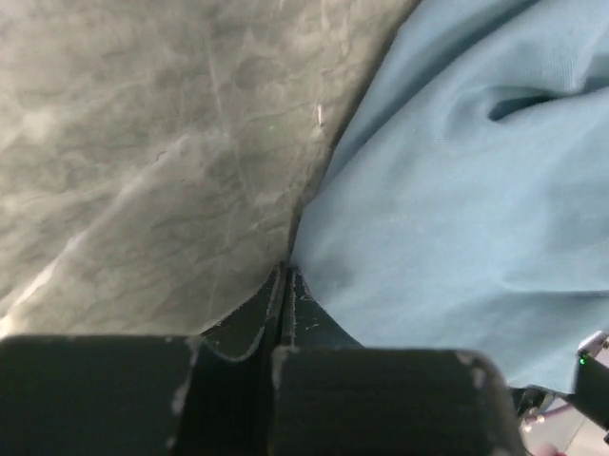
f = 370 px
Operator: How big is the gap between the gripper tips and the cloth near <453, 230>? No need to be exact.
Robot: About 8 centimetres.
